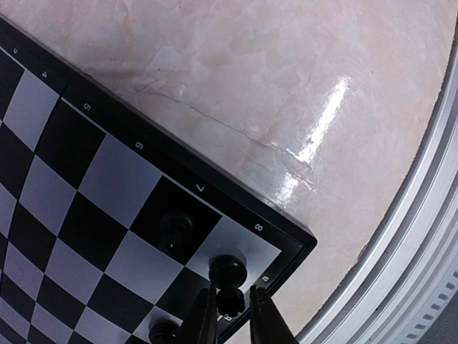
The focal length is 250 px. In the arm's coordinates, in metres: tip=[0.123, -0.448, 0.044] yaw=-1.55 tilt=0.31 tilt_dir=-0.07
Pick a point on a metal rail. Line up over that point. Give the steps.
Metal rail: pixel (422, 236)
Spot straight below the gripper: (232, 297)
Error right in the picture: about 0.130 m
Error up in the picture: about -0.002 m
Picture right, in the arm's axes = (cos(yaw), sin(yaw)) = (cos(-1.55), sin(-1.55)) = (0.021, -1.000)
Picture up, in the arm's axes = (-sin(yaw), cos(yaw)) = (1.000, 0.021)
Move = error right * picture right + error up * picture up = 0.130 * (0.021, -1.000) + (-0.002) * (1.000, 0.021) = (0.001, -0.130) m
Target = tip + move = (0.123, -0.448) + (0.001, -0.130) = (0.124, -0.578) m
Distance to move = sqrt(0.001^2 + (-0.130)^2) = 0.130 m
Lined up before moving (within 0.02 m)? 0.130 >= 0.02, so no
